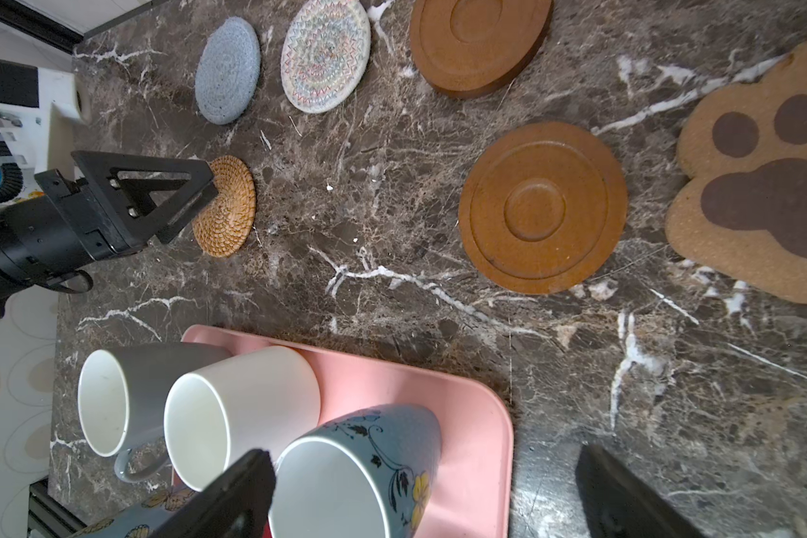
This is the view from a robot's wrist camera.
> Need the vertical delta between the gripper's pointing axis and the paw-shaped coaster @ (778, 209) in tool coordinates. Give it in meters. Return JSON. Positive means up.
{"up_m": 0.04}
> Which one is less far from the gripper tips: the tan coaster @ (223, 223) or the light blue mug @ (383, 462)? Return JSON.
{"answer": "light blue mug"}
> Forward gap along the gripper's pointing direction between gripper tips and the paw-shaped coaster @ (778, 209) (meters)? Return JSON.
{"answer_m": 0.11}
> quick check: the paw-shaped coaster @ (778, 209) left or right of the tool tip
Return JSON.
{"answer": "right"}
